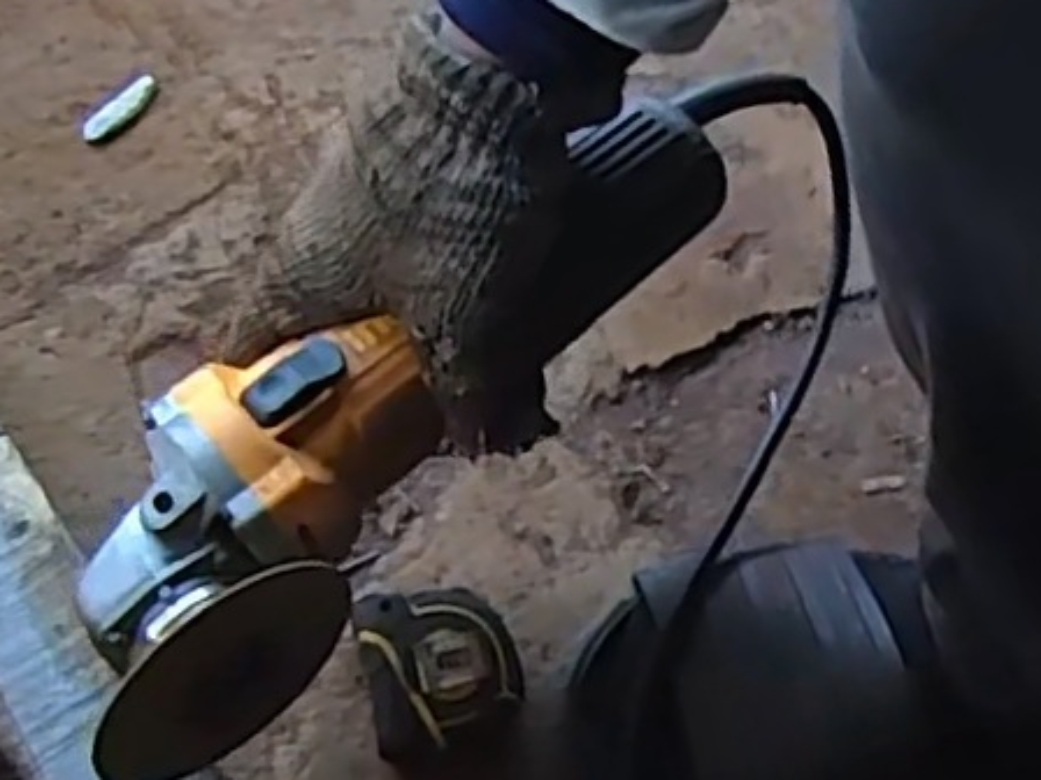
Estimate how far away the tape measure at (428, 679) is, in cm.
49.4
